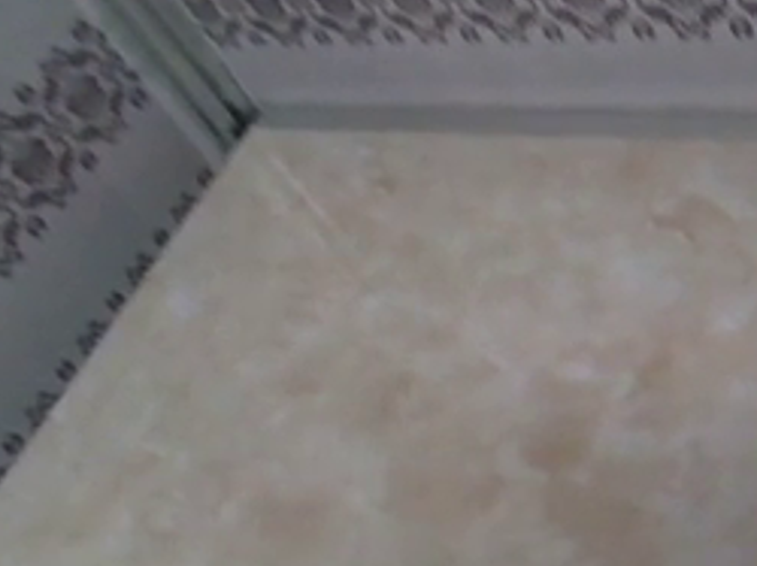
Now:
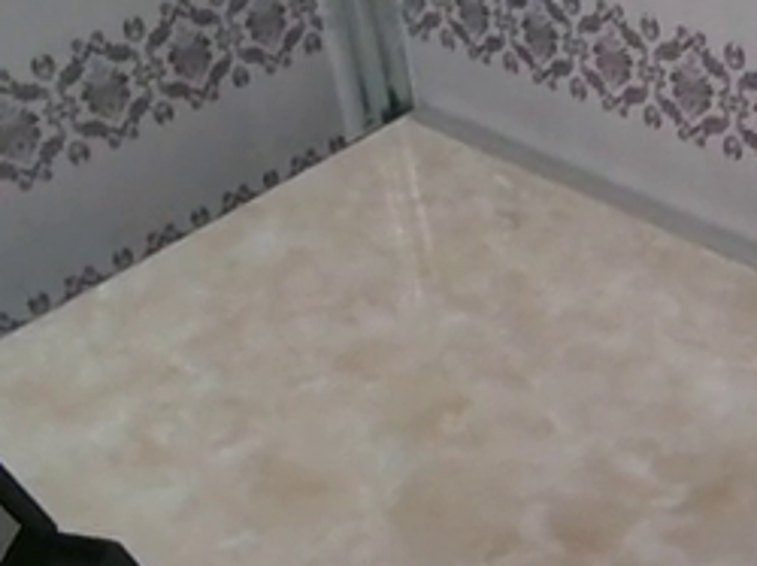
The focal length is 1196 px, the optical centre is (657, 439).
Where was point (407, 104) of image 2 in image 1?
[250, 112]
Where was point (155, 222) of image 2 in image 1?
[78, 325]
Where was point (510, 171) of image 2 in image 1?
[366, 138]
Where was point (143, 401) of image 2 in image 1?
[136, 496]
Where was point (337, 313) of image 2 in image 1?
[268, 342]
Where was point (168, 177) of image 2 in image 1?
[68, 280]
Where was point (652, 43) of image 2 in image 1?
out of view
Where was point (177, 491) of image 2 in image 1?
[198, 564]
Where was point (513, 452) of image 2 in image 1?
[469, 404]
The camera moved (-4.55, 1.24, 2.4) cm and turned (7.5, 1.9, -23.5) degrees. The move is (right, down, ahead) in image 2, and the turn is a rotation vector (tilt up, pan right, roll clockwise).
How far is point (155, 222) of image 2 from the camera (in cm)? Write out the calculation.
In image 1: (78, 325)
Lens distortion: small
Corrected for the turn = (78, 325) rotated by (-7.5, -1.9, 23.5) degrees = (102, 248)
Parallax in x = 102 - 155 = -53 px
Pixels from centre = 102 - 657 = -555 px
Depth = (focal length × move right - pixels from centre × move ahead) / parallax = (1196 × (-4.55) - (-555) × 2.4) / (-53) = (-5441.8 - (-1332)) / (-53) = -4109.8 / (-53) = 77.5 cm
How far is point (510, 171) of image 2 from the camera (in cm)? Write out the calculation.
In image 1: (366, 138)
Lens distortion: small
Corrected for the turn = (366, 138) rotated by (-7.5, -1.9, 23.5) degrees = (444, 198)
Parallax in x = 444 - 510 = -66 px
Pixels from centre = 444 - 657 = -213 px
Depth = (focal length × move right - pixels from centre × move ahead) / parallax = (1196 × (-4.55) - (-213) × 2.4) / (-66) = (-5441.8 - (-511.2)) / (-66) = -4930.6 / (-66) = 74.7 cm
